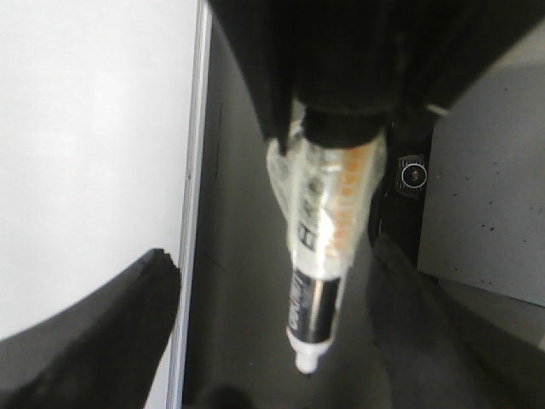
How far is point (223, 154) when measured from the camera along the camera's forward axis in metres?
1.060

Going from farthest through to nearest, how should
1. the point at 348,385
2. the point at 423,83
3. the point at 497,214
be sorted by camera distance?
the point at 348,385 > the point at 497,214 > the point at 423,83

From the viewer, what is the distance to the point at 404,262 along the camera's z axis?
0.337 ft

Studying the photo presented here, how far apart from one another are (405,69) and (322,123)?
0.050 ft

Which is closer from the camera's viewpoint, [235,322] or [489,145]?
[489,145]

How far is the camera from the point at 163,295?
0.353 feet

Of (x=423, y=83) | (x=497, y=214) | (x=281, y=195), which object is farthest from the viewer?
(x=497, y=214)

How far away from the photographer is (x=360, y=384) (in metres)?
1.027

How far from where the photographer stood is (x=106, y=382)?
0.082m

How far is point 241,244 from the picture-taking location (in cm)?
106.3

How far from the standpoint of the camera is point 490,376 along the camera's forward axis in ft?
0.222

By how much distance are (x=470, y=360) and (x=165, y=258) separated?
7.4 centimetres

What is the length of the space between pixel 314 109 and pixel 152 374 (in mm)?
78

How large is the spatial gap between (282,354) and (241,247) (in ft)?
0.939

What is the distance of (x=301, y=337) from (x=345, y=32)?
85mm

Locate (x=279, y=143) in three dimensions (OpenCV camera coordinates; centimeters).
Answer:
(0.1, -0.8, 7.8)

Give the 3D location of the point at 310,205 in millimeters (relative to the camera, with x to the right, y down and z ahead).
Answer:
(7, 4, 74)

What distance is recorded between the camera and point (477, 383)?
0.069 m

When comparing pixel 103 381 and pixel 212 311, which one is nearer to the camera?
pixel 103 381

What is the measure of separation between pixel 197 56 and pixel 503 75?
468mm

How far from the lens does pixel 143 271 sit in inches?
3.94

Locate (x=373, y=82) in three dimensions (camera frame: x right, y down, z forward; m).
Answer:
(0.014, -0.015, 0.060)

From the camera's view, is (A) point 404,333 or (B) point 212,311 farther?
(B) point 212,311
